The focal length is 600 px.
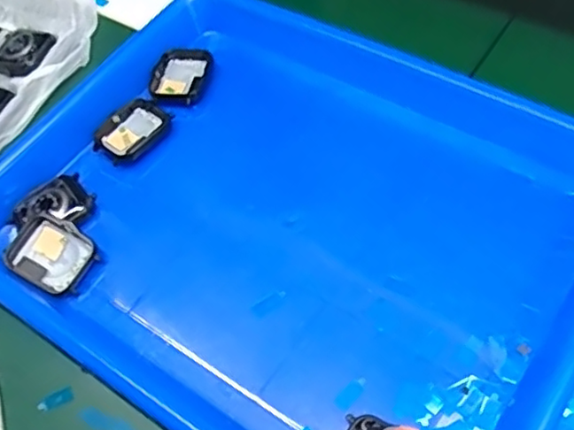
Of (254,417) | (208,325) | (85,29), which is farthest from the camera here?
(85,29)

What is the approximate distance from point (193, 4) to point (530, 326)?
0.302 metres

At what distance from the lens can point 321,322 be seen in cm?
30.6

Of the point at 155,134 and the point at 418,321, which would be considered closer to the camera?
the point at 418,321

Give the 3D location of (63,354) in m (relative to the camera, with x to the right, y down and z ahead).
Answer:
(-0.120, 0.076, 0.326)

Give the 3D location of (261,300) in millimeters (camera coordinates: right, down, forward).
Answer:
(-13, 46, 319)

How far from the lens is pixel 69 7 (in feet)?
1.517

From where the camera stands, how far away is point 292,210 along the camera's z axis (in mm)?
347

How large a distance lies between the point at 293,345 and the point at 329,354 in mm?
20

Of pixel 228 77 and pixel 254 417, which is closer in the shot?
pixel 254 417

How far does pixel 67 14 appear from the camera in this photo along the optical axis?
0.458m

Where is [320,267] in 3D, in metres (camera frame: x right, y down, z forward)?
(0.018, 0.029, 0.324)

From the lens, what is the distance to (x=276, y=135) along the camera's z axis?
37.4 centimetres

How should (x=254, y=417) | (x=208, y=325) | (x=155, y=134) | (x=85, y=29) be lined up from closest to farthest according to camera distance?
1. (x=254, y=417)
2. (x=208, y=325)
3. (x=155, y=134)
4. (x=85, y=29)

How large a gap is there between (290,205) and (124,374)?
0.129 metres

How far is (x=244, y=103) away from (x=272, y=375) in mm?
180

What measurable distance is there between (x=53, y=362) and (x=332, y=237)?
0.165 metres

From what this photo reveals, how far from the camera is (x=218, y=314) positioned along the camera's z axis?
320 millimetres

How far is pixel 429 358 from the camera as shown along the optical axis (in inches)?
11.37

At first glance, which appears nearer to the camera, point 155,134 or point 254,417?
point 254,417

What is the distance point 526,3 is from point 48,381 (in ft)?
5.285

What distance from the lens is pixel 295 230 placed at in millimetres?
340

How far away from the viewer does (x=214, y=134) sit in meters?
0.384
